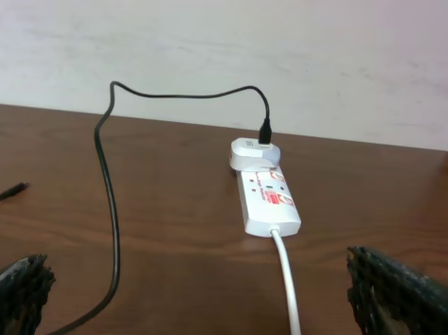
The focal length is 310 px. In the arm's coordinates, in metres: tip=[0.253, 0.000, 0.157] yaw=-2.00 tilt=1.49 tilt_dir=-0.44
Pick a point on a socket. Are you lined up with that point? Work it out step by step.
Socket: pixel (271, 204)
Spot straight below the gripper: below the picture
Offset right in the picture ≈ 0.106 m
Offset up in the picture ≈ 0.233 m
Picture right, in the arm's axes = (cos(yaw), sin(yaw)) = (cos(-2.00), sin(-2.00)) = (-0.416, -0.909)
Picture up, in the arm's axes = (-sin(yaw), cos(yaw)) = (0.909, -0.416)
Move = offset right · picture right + offset up · picture up = 0.106 · (-0.416, -0.909) + 0.233 · (0.909, -0.416) = (0.168, -0.193) m
Goal = tip + move = (0.253, 0.000) + (0.168, -0.193) = (0.421, -0.193) m
Distance to move = √(0.168² + (-0.193)²) = 0.256 m
Lined up (within 0.02 m)? 0.256 ≥ 0.02, so no
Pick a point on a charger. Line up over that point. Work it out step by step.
Charger: pixel (267, 125)
Spot straight below the gripper: below the picture
Offset right in the picture ≈ 0.112 m
Offset up in the picture ≈ 0.339 m
Picture right, in the arm's axes = (cos(yaw), sin(yaw)) = (cos(-2.00), sin(-2.00)) = (-0.416, -0.909)
Picture up, in the arm's axes = (-sin(yaw), cos(yaw)) = (0.909, -0.416)
Move = offset right · picture right + offset up · picture up = 0.112 · (-0.416, -0.909) + 0.339 · (0.909, -0.416) = (0.262, -0.243) m
Goal = tip + move = (0.253, 0.000) + (0.262, -0.243) = (0.515, -0.243) m
Distance to move = √(0.262² + (-0.243)²) = 0.357 m
Lined up already (within 0.02 m)? 0.357 ≥ 0.02, so no
